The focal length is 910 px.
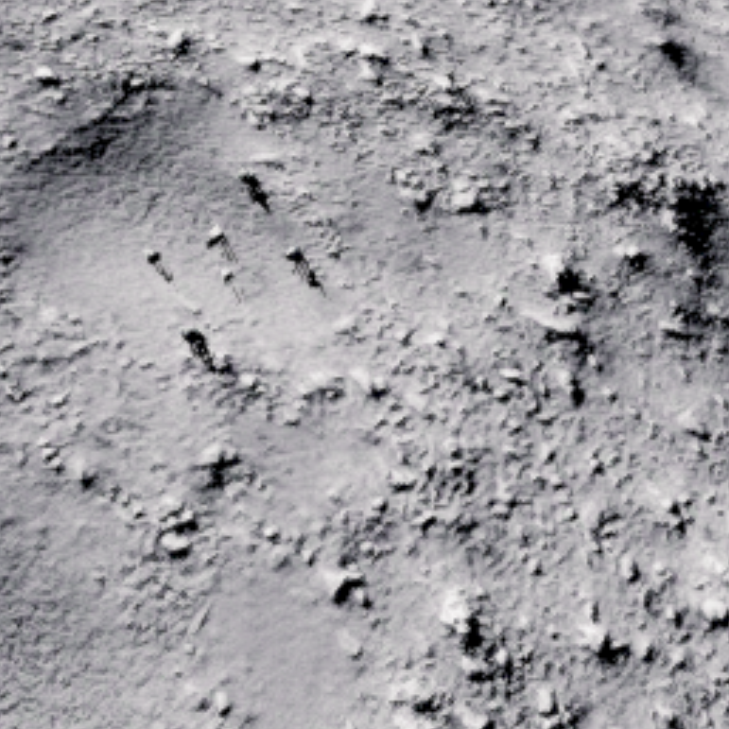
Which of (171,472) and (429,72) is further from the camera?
(429,72)

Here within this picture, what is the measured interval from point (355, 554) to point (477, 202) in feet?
4.67

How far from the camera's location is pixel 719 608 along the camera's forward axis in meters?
2.49

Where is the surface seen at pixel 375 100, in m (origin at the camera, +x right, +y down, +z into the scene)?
(0.02, -0.92, 3.15)

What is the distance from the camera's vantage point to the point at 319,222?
2.64 meters

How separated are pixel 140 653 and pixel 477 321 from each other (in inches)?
55.3

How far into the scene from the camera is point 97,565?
1756mm

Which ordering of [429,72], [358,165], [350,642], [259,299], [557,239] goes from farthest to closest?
[429,72] > [557,239] > [358,165] > [259,299] > [350,642]

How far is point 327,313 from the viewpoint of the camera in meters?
2.44

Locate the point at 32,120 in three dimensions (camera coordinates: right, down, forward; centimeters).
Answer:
(-94, -69, 239)

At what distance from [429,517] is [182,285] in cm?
81

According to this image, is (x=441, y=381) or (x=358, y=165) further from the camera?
(x=358, y=165)

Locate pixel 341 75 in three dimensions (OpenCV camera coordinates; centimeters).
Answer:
(-9, -102, 315)

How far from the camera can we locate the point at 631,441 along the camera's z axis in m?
2.71

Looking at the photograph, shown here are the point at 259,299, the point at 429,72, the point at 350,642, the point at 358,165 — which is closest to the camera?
the point at 350,642

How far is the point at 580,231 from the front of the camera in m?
3.22

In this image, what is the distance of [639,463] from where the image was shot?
266 cm

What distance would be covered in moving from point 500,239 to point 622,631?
122 cm

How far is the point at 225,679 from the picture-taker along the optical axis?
1.75 metres

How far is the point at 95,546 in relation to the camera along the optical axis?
1776mm

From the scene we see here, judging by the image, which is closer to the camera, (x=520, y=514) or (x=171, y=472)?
(x=171, y=472)

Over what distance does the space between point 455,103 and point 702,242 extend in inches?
39.3

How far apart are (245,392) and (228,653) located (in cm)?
61
